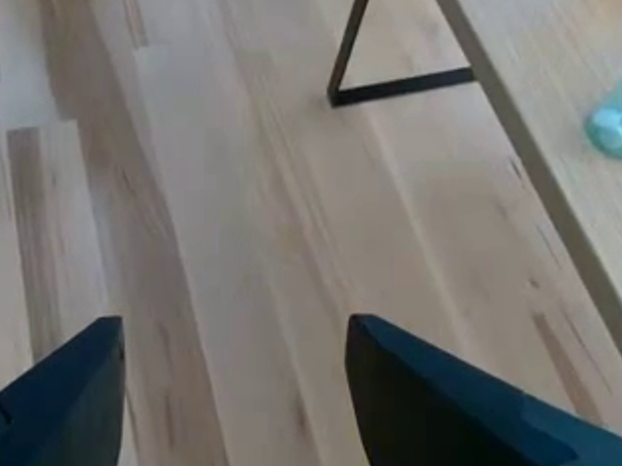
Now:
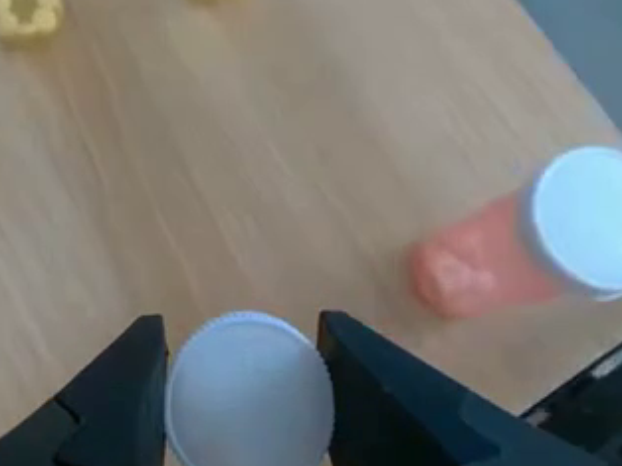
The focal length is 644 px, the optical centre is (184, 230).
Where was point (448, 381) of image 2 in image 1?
on the gripper
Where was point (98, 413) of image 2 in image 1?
on the gripper
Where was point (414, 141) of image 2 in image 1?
out of view
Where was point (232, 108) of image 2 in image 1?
out of view
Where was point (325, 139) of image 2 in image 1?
out of view
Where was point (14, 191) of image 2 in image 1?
out of view
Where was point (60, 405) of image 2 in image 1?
on the gripper
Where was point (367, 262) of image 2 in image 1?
out of view
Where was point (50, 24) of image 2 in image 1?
out of view
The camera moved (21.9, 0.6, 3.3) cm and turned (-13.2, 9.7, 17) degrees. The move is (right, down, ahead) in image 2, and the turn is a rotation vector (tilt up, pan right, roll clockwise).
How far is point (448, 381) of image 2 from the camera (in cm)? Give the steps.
Match in image 1: it moves with the camera, so can't triangulate
Depth by eye ≈ 7.9 cm
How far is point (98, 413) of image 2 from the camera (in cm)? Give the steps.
Match in image 1: it moves with the camera, so can't triangulate
Depth by eye ≈ 7.0 cm
